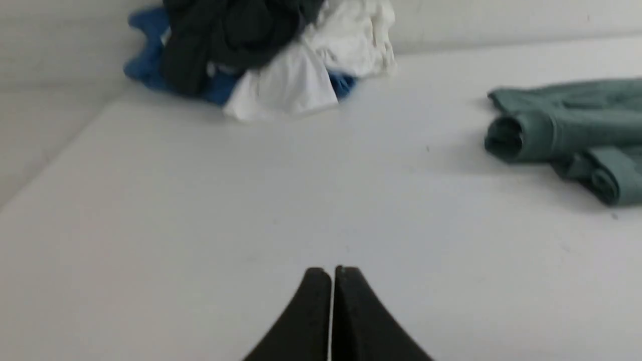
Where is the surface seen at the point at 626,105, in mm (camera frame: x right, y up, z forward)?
(315, 85, 472)

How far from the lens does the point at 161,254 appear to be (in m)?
0.35

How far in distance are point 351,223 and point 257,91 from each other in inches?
10.65

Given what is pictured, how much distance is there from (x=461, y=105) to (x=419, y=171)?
0.541 feet

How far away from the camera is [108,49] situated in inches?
28.65

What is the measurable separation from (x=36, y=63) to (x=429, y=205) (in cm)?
69.1

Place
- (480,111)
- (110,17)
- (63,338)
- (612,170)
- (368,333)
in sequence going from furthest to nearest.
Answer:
(110,17) → (480,111) → (612,170) → (63,338) → (368,333)

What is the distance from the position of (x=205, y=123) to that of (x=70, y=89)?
0.31 meters

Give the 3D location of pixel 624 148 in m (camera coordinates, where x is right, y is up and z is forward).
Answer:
(0.258, 0.033, 0.390)

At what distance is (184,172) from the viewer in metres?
0.46

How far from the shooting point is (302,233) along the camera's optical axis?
1.190 ft

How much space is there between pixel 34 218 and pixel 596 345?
437 millimetres

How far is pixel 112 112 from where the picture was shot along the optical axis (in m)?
0.59

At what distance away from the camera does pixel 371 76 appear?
25.77 inches

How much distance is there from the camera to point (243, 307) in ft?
0.98

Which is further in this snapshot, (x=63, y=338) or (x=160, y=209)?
(x=160, y=209)

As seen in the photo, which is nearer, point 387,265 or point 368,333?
point 368,333

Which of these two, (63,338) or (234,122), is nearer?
(63,338)

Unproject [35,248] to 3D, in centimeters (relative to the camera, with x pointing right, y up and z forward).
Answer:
(-22.9, -5.0, 36.2)

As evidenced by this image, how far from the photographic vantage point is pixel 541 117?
407mm

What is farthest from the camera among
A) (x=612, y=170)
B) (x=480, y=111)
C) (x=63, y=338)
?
(x=480, y=111)

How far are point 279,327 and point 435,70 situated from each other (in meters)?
0.63

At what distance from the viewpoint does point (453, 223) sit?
0.36 m
